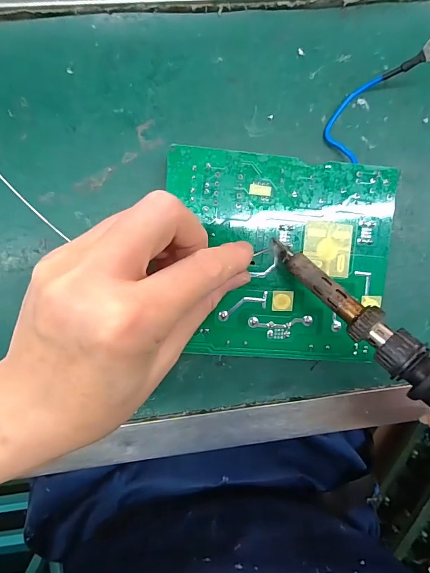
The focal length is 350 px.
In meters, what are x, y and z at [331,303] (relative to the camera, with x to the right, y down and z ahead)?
(0.057, 0.008, 0.171)

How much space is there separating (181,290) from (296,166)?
109 millimetres

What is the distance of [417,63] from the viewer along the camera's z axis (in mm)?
192

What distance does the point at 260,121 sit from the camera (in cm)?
21.2

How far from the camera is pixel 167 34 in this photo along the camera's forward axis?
0.664 feet

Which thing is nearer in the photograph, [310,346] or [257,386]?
[310,346]

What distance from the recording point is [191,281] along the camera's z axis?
134mm

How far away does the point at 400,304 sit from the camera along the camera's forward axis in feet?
0.742

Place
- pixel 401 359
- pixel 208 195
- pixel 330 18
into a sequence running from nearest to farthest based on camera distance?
pixel 401 359 → pixel 208 195 → pixel 330 18

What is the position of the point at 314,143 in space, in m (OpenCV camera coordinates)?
(0.062, -0.088, 0.215)

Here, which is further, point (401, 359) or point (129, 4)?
point (129, 4)

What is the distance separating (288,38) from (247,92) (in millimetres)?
40

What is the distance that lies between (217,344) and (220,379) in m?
0.036

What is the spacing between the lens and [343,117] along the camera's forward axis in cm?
21.7

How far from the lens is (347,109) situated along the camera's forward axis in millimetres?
218

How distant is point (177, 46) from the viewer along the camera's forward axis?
20.4 centimetres

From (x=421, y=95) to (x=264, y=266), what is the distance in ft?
0.498

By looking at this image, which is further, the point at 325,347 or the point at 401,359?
the point at 325,347

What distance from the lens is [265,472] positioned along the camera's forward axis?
0.312 m

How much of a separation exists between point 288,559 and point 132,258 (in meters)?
0.200

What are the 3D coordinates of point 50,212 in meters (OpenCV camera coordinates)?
(-0.096, -0.043, 0.203)

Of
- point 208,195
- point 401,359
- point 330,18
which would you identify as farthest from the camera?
point 330,18

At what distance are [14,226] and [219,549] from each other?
9.29 inches
